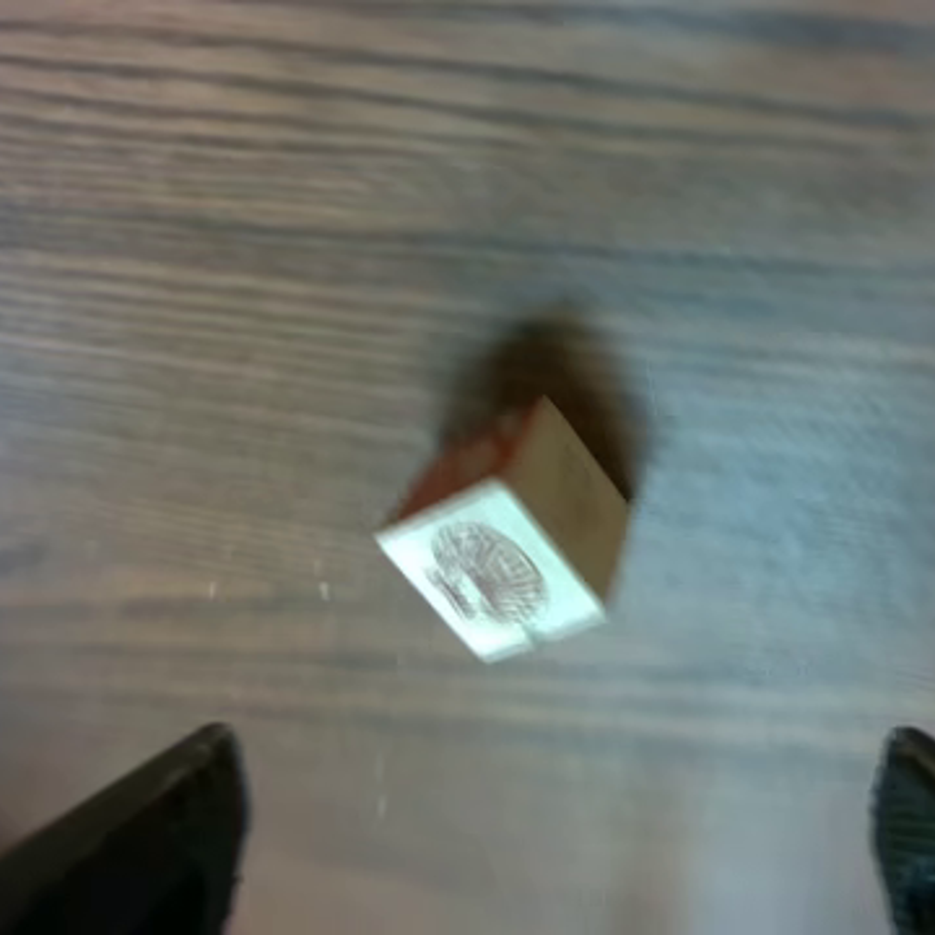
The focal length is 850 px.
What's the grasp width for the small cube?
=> 0.039 m
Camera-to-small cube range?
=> 0.135 m
